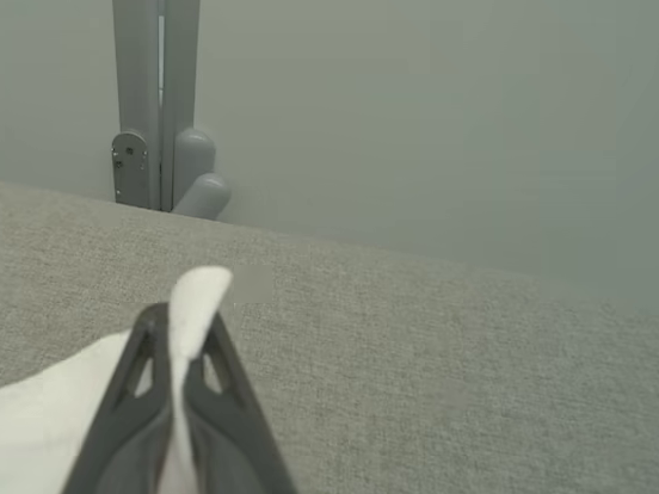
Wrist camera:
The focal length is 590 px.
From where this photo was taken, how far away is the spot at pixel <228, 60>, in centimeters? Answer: That's 48.8 cm.
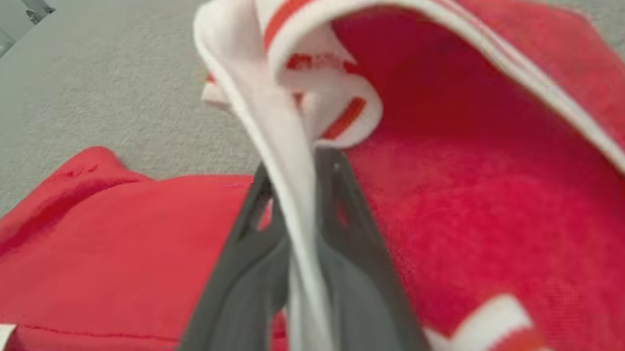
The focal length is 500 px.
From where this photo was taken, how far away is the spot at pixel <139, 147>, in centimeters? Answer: That's 29.0 cm.
